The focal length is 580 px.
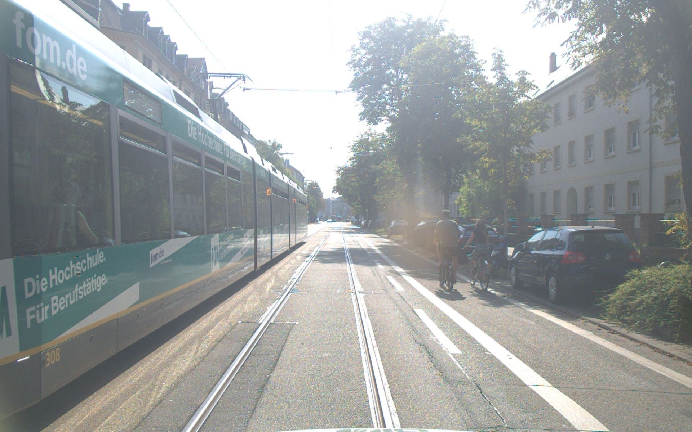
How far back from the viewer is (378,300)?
11178 mm

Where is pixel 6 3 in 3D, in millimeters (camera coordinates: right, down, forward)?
(-2257, -1303, 3807)

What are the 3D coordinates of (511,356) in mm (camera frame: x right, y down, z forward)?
(1842, 1584, 6704)

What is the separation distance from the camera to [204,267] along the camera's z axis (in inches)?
346

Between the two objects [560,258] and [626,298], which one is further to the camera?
[560,258]

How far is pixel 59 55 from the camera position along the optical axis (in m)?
4.38

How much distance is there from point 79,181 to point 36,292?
5827 millimetres

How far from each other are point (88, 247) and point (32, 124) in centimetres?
132

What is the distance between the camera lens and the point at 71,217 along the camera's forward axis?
501 cm

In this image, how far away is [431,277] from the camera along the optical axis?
658 inches

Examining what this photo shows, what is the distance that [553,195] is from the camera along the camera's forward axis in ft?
136

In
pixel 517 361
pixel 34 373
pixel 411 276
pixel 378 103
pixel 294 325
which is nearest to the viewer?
pixel 34 373

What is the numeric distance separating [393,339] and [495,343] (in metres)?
1.33

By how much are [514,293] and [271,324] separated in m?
6.98

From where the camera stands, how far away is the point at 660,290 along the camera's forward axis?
29.1ft

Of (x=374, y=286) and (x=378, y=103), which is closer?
(x=374, y=286)

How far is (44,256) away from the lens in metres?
4.14

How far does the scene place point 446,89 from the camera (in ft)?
95.3

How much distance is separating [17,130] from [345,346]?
4.56 meters

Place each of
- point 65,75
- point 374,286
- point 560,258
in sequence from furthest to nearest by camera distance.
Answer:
point 374,286
point 560,258
point 65,75

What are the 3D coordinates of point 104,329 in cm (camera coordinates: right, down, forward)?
(-214, 97, 504)

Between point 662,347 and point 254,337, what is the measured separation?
542cm

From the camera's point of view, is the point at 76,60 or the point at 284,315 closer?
the point at 76,60
